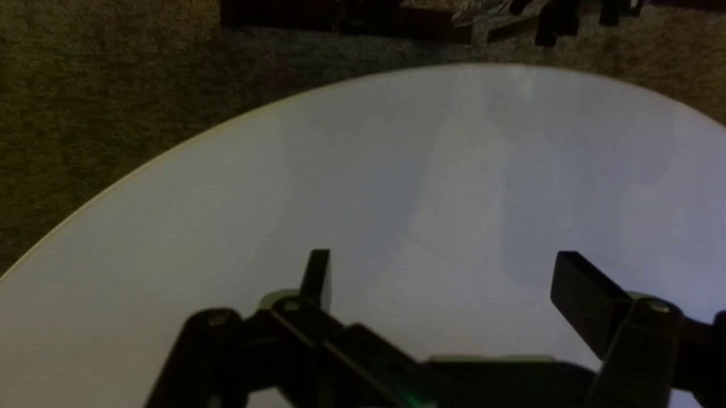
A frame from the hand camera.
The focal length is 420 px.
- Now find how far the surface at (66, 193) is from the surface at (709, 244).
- 1356 mm
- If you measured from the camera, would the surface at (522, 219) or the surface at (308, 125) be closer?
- the surface at (308, 125)
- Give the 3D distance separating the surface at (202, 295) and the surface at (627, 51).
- 1440 mm
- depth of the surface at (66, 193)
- 1107 mm
